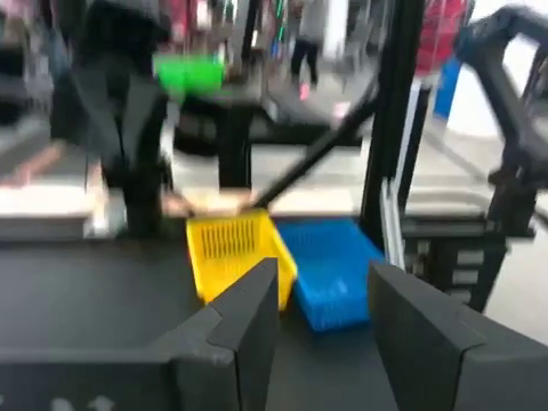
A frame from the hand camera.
> What's the distance from my viewpoint to the point at 537,171 in centimeters?
52.0 centimeters
> Given 30 centimeters, is the point at 90,315 nearer the camera than that?
no
> What's the range from the camera to the point at 335,143 in centimeters?
51.4 centimeters
> Is the point at 417,371 nearer than 3 centimeters to the camera or not?
no
> Distance of the point at 267,133 from the lens in centimeters?
89.4 centimeters
> Under 100 centimeters from the camera, the point at 99,297?
yes
> Need depth of the point at 160,316 from the camera. (Unit: centimeters)
43.1 centimeters
